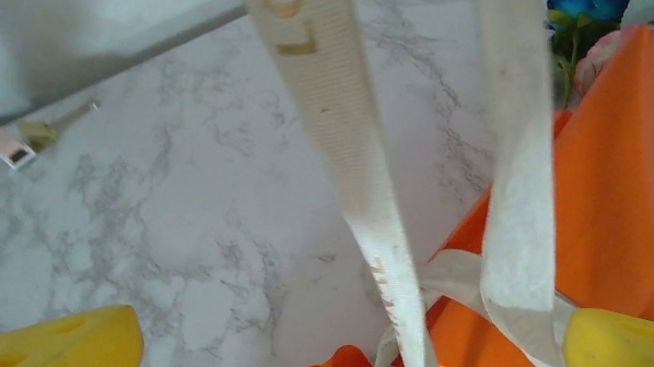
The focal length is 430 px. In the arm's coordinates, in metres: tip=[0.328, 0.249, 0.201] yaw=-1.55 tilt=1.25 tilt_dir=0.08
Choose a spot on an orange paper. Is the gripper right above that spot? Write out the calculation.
Orange paper: at (645, 173)
Spot straight below the gripper: below the picture
Gap right in the picture ~ 0.122 m
Gap up in the picture ~ 0.093 m
Picture right, in the arm's axes = (cos(yaw), sin(yaw)) = (cos(-1.55), sin(-1.55)) = (0.021, -1.000)
Picture up, in the arm's axes = (-sin(yaw), cos(yaw)) = (1.000, 0.021)
Move = gap right * picture right + gap up * picture up = 0.122 * (0.021, -1.000) + 0.093 * (1.000, 0.021) = (0.096, -0.120) m
Goal = tip + move = (0.328, 0.249) + (0.096, -0.120) = (0.424, 0.129) m
Length of the move = sqrt(0.096**2 + (-0.120)**2) = 0.154 m
Lined up (within 0.02 m)? 0.154 >= 0.02, so no
